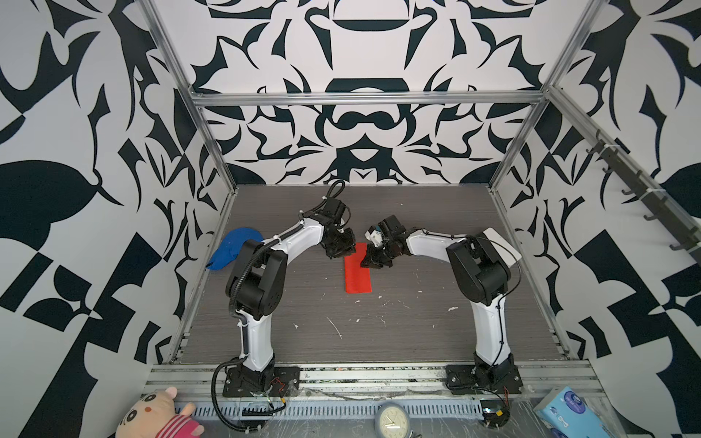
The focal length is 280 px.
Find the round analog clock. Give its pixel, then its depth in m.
(392, 419), 0.663 m
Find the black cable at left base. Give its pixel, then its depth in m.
(211, 384), 0.702 m
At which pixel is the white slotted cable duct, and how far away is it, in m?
(313, 408), 0.715 m
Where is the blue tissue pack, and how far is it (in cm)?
(563, 413), 66.4 cm
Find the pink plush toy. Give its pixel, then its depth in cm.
(157, 414), 64.3 cm
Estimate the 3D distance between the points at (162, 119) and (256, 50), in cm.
35.1
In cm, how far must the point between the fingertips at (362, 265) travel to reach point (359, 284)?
7.3
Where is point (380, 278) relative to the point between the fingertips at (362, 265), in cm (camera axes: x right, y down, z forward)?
6.4, 4.2, -2.8
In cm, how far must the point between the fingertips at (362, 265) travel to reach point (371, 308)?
15.7
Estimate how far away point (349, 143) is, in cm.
112.2
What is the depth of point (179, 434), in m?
0.64
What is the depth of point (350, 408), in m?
0.72
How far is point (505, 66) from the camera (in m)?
0.90
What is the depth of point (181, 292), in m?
0.92
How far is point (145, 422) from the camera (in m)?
0.64
